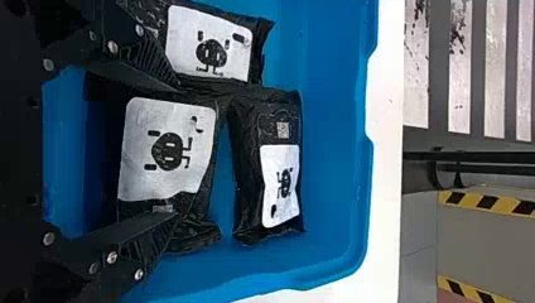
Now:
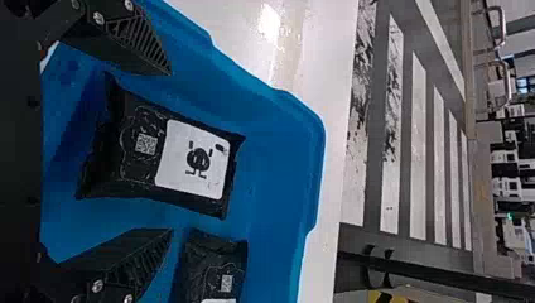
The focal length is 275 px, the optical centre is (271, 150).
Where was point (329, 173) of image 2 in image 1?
[389, 21]
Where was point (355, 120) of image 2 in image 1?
[411, 9]
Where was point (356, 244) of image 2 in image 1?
[422, 145]
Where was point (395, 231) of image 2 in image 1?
[467, 131]
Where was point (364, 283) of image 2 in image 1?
[432, 183]
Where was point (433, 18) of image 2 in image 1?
out of view
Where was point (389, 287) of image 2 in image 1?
[461, 187]
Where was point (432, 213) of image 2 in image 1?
[513, 108]
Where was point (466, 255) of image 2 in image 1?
out of view
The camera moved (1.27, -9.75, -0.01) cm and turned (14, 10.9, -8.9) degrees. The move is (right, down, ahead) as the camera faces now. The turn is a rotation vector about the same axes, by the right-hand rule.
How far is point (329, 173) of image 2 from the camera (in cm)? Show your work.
In image 1: (389, 21)
Lens distortion: small
Corrected for the turn = (389, 21) rotated by (-14, -10.9, 8.9) degrees = (336, 114)
Shift in y = 114 − 173 = -59 px
Pixels from centre = 114 − 150 = -36 px
Depth = (focal length × move down − pixels from centre × move ahead) / shift = (275 × (-9.75) − (-36) × (-0.01)) / (-59) = (-2681.25 − 0.36) / (-59) = -2681.61 / (-59) = 45.5 cm
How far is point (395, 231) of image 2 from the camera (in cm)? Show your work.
In image 1: (467, 131)
Lens distortion: small
Corrected for the turn = (467, 131) rotated by (-14, -10.9, 8.9) degrees = (396, 222)
Shift in y = 222 − 231 = -9 px, too small to triangulate
Estimated depth ≈ 249.7 cm
